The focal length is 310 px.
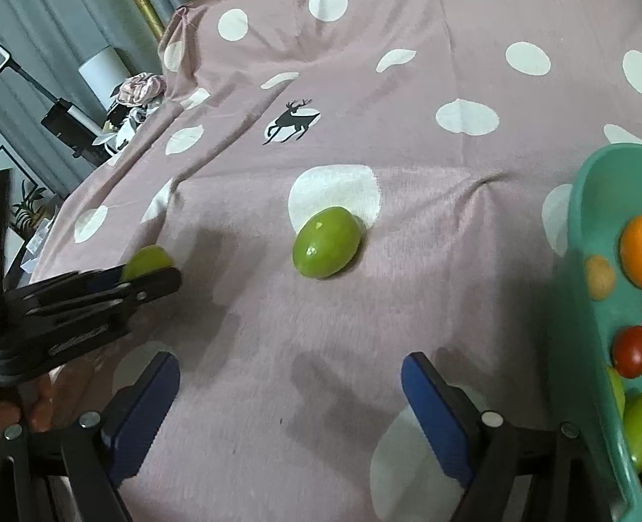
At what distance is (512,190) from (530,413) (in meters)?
0.13

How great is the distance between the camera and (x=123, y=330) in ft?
0.43

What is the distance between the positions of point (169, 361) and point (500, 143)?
0.961 feet

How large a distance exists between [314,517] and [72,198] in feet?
1.89

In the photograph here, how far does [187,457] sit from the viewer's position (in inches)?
5.81

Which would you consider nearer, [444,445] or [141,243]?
[444,445]

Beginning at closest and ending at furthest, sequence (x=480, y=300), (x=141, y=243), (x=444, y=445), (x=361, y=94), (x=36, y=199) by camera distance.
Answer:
(x=444, y=445)
(x=480, y=300)
(x=141, y=243)
(x=361, y=94)
(x=36, y=199)

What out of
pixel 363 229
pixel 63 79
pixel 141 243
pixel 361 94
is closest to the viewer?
pixel 363 229

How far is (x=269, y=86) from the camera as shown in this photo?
44.0cm

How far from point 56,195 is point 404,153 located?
258.8cm

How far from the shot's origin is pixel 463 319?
0.14 meters

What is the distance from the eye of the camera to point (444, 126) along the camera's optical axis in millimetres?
260

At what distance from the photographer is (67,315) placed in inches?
4.44

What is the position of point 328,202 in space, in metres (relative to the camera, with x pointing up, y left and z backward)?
(0.042, -0.006, -0.220)

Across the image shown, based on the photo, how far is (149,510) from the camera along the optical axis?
0.12 metres

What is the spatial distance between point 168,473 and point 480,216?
0.25 metres

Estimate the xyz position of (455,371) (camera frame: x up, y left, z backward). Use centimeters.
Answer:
(-4.9, -6.2, -12.4)

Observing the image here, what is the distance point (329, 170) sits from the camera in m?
0.22

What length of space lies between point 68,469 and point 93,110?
1686 millimetres

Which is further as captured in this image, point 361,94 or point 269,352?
point 361,94

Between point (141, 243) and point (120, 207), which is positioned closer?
point (141, 243)

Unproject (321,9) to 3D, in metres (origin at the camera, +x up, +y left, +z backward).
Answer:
(0.416, -0.012, -0.381)

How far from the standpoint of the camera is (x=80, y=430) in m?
0.05
